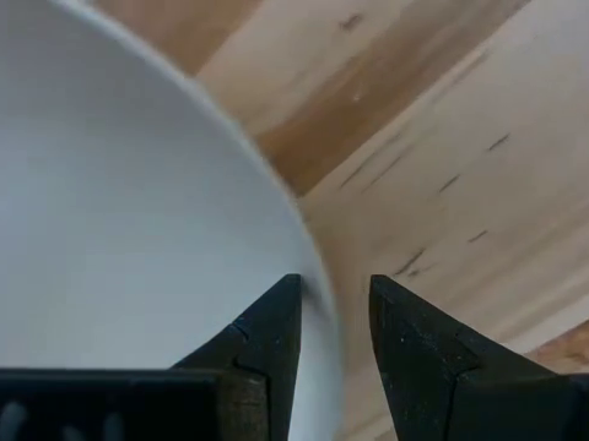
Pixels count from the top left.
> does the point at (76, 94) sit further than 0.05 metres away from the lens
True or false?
True.
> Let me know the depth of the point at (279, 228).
0.118 metres.
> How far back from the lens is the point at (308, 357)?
0.130 metres or so.
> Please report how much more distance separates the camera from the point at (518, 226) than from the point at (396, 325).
It's 0.032 metres deeper.
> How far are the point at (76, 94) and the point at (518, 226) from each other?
roughly 0.131 metres
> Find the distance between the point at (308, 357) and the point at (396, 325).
Just about 0.057 metres.
